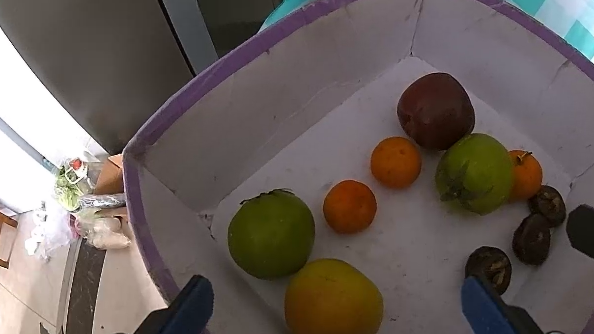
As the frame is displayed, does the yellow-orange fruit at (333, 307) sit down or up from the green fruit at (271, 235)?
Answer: down
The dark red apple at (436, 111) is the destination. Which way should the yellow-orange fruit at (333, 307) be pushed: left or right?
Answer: right
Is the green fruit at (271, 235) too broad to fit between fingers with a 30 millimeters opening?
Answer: yes
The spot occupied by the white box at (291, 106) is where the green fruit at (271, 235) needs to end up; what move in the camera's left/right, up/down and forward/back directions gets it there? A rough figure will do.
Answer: 2 millimeters to the right, 96 millimeters up, 56 millimeters forward
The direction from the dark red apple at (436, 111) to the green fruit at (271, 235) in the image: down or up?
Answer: down
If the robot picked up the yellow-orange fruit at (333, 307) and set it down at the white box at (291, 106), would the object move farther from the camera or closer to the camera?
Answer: farther
